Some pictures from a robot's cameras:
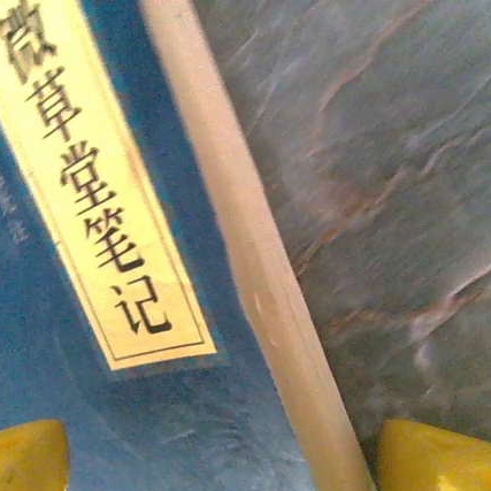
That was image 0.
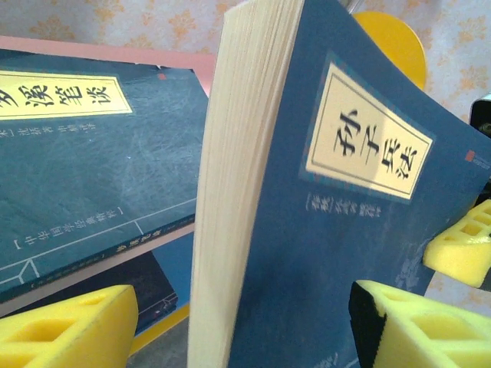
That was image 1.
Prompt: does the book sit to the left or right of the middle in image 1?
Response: right

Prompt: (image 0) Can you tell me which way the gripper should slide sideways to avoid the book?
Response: right

